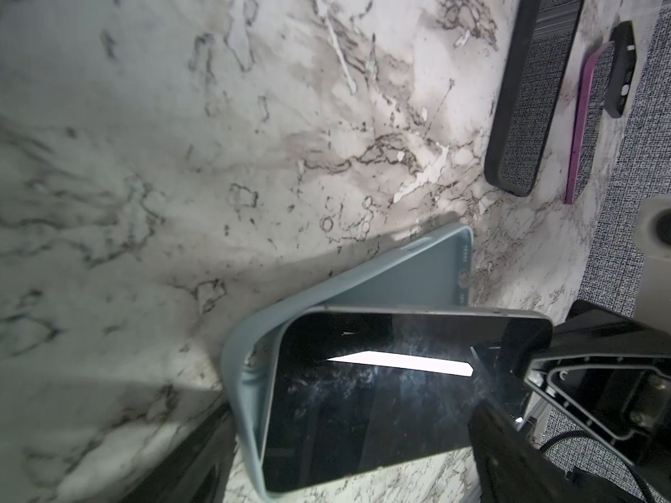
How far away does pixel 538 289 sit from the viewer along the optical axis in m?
0.33

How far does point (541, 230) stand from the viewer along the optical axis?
0.942ft

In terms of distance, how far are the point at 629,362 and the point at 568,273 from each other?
36.6 cm

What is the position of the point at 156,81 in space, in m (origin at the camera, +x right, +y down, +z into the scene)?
(-0.041, -0.037, 0.068)

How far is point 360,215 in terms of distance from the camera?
0.12m

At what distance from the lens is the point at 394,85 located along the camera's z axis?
0.12 metres

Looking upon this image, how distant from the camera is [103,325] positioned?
0.07 m

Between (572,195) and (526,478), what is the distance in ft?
1.20

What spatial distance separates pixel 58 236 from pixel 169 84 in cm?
4.0

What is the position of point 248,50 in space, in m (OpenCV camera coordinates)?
(-0.023, -0.051, 0.079)

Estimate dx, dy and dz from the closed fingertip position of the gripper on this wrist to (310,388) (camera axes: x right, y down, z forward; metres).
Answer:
(-0.013, -0.008, 0.005)

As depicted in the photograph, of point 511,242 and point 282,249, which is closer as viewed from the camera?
point 282,249

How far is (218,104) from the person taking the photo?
77 mm

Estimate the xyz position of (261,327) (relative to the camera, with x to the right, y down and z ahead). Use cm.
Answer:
(-2.3, 2.3, 9.1)

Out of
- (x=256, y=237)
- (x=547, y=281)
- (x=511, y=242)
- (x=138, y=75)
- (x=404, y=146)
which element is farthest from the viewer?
(x=547, y=281)

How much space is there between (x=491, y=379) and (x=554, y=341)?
0.143 feet

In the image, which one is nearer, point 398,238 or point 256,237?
point 256,237

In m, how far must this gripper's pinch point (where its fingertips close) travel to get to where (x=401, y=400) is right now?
0.04

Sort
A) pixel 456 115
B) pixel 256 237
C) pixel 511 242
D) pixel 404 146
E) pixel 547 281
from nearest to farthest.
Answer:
pixel 256 237, pixel 404 146, pixel 456 115, pixel 511 242, pixel 547 281

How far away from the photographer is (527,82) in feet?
0.56

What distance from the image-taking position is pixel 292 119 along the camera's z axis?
0.09m

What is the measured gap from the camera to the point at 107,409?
75 mm

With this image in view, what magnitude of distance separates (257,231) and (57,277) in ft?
0.15

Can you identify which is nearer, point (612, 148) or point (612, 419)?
point (612, 419)

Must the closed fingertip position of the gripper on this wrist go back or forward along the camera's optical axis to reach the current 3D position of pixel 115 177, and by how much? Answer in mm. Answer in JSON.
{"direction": "back", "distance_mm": 26}

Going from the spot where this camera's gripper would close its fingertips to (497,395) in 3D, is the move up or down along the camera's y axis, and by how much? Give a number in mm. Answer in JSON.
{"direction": "down", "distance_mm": 21}

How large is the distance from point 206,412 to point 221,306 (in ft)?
0.11
